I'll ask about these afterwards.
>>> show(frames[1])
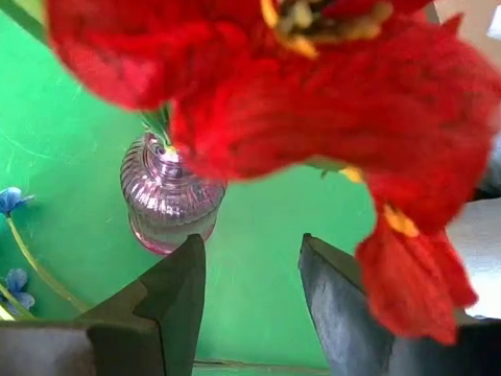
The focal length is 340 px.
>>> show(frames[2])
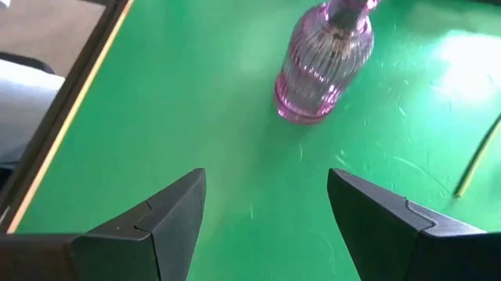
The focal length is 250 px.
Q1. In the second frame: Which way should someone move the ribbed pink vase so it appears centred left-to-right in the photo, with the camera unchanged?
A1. Left.

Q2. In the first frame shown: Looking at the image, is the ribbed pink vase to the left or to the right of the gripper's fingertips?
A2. Left.

